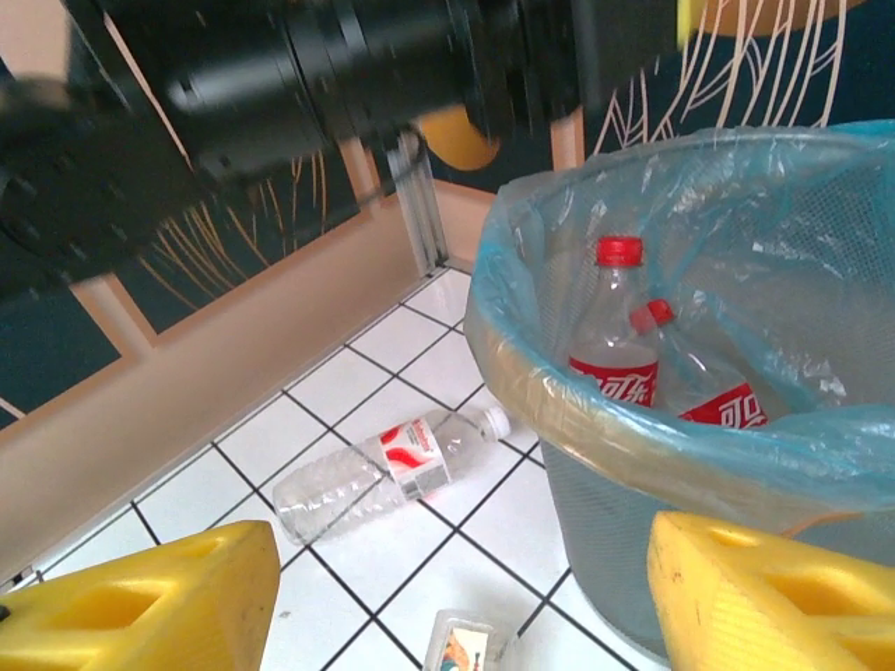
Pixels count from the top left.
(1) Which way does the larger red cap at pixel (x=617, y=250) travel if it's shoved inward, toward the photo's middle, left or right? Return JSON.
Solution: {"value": "left"}
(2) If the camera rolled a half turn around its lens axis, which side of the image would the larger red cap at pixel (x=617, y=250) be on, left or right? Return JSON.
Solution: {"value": "left"}
